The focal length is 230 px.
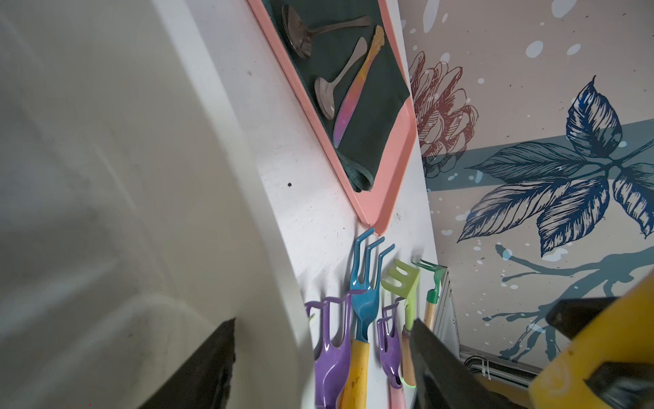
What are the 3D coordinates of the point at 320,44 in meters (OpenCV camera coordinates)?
(-0.002, -0.140, 0.221)

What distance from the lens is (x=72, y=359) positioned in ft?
0.29

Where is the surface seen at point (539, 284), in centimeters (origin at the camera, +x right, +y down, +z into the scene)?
(51.2, 18.8, 54.0)

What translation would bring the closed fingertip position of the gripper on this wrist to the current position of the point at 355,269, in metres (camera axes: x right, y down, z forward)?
(0.035, 0.021, 0.158)

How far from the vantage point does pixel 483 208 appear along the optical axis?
21.57 inches

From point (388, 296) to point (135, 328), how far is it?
11.74 inches

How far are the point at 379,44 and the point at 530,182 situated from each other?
0.42 metres

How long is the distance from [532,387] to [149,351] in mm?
204

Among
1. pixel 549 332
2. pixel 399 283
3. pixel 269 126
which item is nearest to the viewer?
pixel 269 126

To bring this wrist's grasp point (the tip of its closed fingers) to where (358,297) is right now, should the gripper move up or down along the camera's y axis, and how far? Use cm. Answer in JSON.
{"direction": "down", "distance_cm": 5.0}

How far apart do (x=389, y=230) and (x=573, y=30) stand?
0.43 meters

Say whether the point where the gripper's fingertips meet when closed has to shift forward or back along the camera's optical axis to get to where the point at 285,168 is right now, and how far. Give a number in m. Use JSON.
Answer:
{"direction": "forward", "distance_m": 0.093}

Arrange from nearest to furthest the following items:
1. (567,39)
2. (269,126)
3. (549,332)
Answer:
(269,126), (567,39), (549,332)

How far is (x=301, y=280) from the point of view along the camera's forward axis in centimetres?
19.6

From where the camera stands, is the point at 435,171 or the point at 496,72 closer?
the point at 496,72

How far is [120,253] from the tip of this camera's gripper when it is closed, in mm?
96

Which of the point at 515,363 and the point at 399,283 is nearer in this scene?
the point at 399,283

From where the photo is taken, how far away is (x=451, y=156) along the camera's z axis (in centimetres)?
54.5

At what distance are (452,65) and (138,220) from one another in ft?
1.92

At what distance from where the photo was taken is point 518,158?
476 millimetres

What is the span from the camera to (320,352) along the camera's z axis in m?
0.21

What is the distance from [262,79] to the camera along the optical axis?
174mm

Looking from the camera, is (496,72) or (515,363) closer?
(496,72)

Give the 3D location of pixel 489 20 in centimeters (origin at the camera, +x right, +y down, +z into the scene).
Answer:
(31.1, -31.2, 42.5)

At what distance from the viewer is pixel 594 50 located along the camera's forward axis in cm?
37.0

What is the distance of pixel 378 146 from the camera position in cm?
28.1
